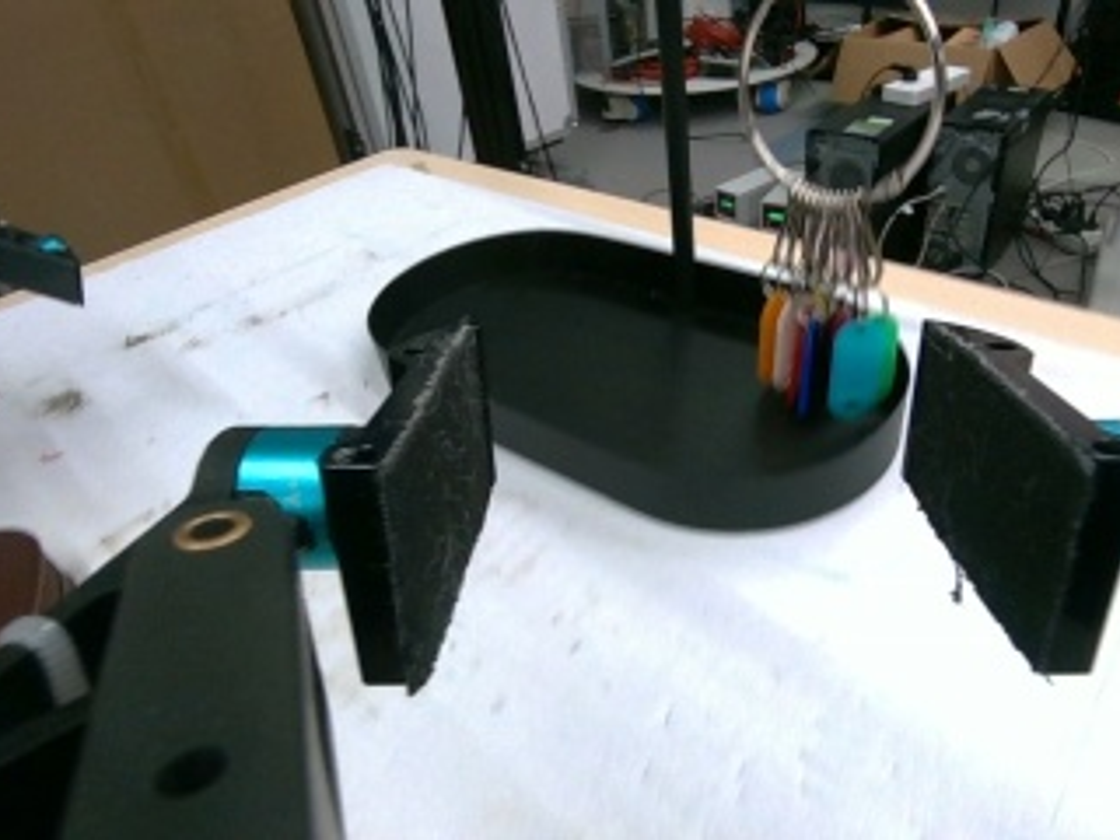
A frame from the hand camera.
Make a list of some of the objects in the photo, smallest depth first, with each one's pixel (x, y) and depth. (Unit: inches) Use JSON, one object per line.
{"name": "colorful key bunch", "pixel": [817, 355], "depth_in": 13.0}
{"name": "black oval tray", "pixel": [631, 386], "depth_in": 15.2}
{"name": "black computer tower", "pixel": [862, 141], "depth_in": 58.5}
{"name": "black computer tower", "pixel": [985, 159], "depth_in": 61.1}
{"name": "cardboard box", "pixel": [1034, 57], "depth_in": 86.4}

